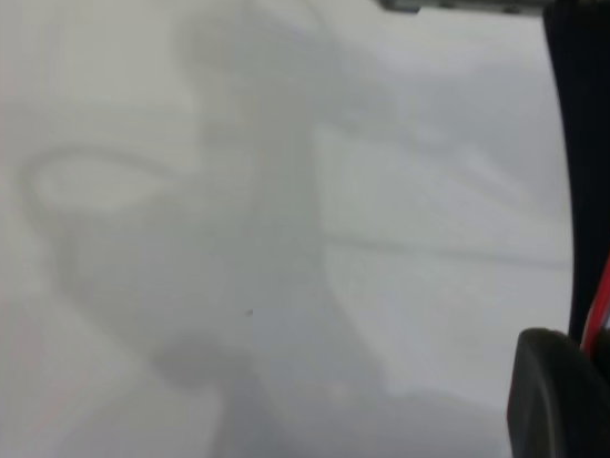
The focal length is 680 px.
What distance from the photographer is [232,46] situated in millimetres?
323

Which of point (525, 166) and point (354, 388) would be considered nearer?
point (354, 388)

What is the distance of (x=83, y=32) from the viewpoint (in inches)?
12.39

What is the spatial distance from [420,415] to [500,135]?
0.167 meters

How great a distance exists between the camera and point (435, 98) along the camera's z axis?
361mm

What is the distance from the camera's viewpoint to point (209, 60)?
316 mm

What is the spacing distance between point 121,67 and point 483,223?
0.615 ft

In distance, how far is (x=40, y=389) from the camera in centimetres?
24.4

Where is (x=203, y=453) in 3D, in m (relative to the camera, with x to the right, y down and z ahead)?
(-0.037, 0.083, 0.252)

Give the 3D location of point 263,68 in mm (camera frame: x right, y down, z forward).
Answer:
(-20, -77, 324)

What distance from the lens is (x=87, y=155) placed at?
290mm

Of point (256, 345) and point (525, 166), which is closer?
point (256, 345)

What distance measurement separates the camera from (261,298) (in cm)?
27.6

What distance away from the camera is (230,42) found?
32.3cm

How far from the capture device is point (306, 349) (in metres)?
0.271

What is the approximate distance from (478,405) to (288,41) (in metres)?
0.193

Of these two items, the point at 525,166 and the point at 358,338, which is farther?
the point at 525,166

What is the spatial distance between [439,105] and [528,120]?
2.33 inches

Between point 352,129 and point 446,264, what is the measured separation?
79 millimetres

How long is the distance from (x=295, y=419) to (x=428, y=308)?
0.269 ft

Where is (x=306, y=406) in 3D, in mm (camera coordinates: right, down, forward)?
(1, 68, 261)
